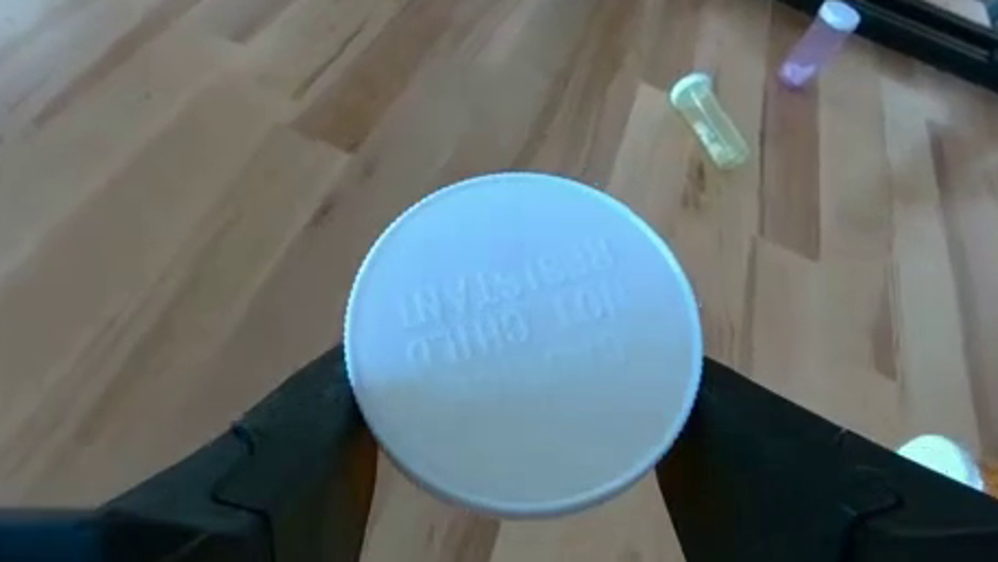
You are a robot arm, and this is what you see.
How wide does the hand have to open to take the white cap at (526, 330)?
0.044 meters.

